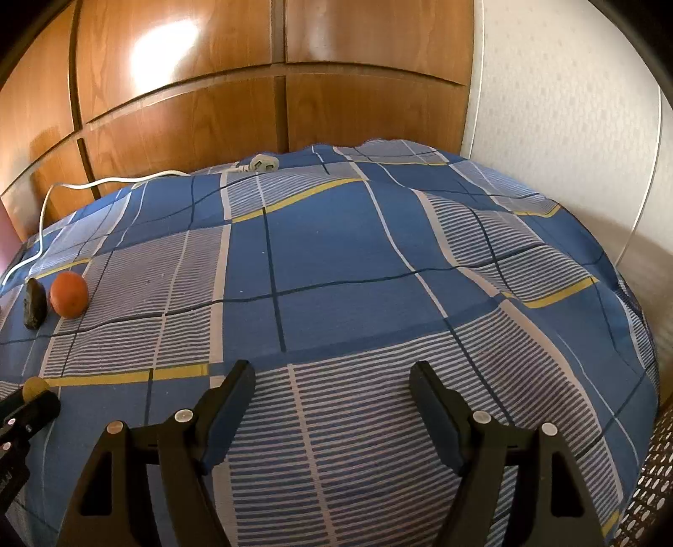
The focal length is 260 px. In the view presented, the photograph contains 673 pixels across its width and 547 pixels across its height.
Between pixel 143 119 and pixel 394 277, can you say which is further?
pixel 143 119

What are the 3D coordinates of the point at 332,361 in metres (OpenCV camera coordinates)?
(0.001, 0.033, 0.124)

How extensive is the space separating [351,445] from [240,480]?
0.158ft

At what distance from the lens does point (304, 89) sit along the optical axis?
0.33 meters

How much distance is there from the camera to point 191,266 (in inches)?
7.01

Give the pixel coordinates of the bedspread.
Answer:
(337, 261)

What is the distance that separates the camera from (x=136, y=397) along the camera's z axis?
0.10 meters

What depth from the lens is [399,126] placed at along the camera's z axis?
1.337 ft

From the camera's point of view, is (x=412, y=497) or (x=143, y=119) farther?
(x=143, y=119)

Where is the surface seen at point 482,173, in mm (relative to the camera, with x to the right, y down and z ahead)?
(247, -195, 335)

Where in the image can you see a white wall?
(568, 105)

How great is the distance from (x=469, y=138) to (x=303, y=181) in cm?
45.8

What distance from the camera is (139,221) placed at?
23.8 centimetres

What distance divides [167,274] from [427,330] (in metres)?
0.19

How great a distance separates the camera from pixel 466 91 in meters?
0.37

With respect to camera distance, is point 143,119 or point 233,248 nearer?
point 233,248

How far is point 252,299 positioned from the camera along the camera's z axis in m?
0.15

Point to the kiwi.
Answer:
[34, 386]

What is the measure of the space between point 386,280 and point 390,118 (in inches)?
15.71

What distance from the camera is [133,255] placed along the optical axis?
192mm
